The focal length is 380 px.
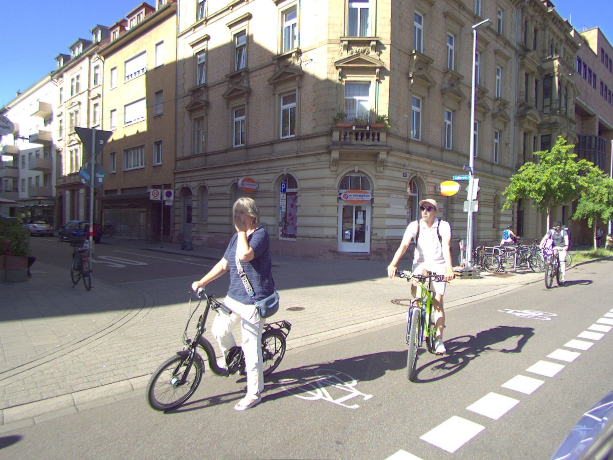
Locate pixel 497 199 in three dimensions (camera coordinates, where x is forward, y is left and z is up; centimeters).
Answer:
(2427, -1192, 186)

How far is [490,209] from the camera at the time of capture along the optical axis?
2275 centimetres

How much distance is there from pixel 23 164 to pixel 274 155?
4315 centimetres

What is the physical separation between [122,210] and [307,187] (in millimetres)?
17804

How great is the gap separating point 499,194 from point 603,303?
56.7ft

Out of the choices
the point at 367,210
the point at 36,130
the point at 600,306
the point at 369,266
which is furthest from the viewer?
the point at 36,130

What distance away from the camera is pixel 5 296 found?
7.17 metres

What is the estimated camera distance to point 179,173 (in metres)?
23.3

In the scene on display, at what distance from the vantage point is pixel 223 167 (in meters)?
20.5

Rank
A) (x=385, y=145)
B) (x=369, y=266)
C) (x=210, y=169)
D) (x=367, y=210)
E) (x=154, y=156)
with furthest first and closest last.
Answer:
(x=154, y=156), (x=210, y=169), (x=367, y=210), (x=385, y=145), (x=369, y=266)

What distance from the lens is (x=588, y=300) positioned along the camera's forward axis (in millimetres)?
8583

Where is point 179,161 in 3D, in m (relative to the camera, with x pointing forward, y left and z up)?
(23.42, 7.98, 4.10)

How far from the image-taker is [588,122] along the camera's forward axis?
39.9 m

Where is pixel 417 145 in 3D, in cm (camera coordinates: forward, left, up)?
(1765, -509, 376)

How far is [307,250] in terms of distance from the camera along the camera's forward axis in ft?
55.0

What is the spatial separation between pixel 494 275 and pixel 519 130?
16801 mm

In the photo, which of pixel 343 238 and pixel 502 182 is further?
pixel 502 182

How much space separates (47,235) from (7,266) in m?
26.1

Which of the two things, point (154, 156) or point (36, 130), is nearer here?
point (154, 156)

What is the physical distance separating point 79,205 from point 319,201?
87.3 feet

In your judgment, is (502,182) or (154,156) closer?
(502,182)

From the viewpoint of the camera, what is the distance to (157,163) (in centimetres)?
2531

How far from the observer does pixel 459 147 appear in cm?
2020
